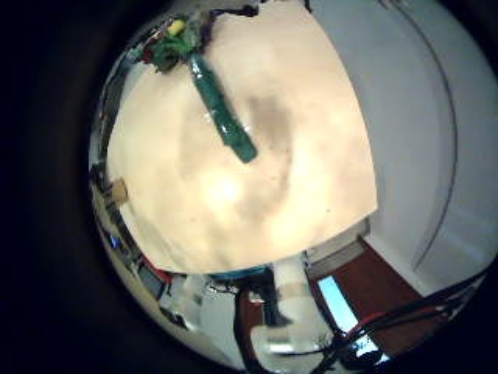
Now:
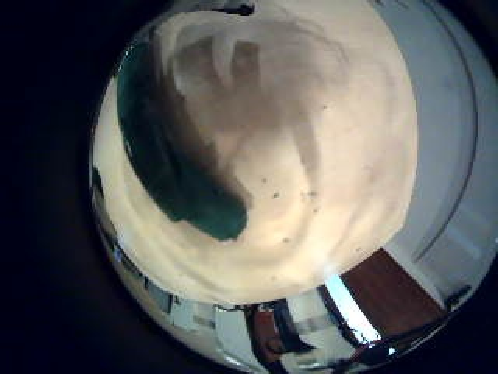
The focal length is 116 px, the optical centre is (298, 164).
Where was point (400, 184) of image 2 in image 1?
[353, 161]
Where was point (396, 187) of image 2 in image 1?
[348, 161]
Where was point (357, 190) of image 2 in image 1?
[312, 154]
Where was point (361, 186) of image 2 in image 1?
[315, 152]
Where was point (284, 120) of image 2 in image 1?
[276, 119]
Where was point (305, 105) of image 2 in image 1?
[284, 114]
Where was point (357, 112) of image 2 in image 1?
[308, 116]
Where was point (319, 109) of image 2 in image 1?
[290, 116]
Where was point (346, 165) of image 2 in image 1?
[303, 139]
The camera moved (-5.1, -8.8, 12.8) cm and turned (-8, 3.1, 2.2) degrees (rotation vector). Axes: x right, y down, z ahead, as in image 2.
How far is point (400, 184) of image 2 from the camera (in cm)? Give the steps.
In image 1: (353, 161)
Lens distortion: too large to triangulate
Depth by eye ≈ 15.7 cm
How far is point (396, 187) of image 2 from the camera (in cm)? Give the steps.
In image 1: (348, 161)
Lens distortion: too large to triangulate
Depth by eye ≈ 15.3 cm
